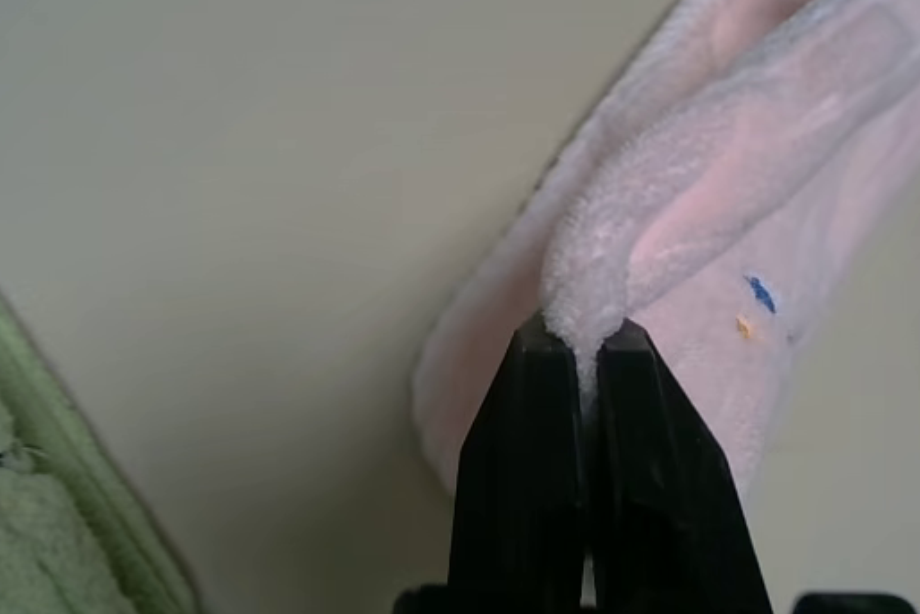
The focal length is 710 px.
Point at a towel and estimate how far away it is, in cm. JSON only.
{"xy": [854, 68], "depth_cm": 20.7}
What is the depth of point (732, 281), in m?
0.201
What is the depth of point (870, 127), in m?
0.234
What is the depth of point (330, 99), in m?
0.245
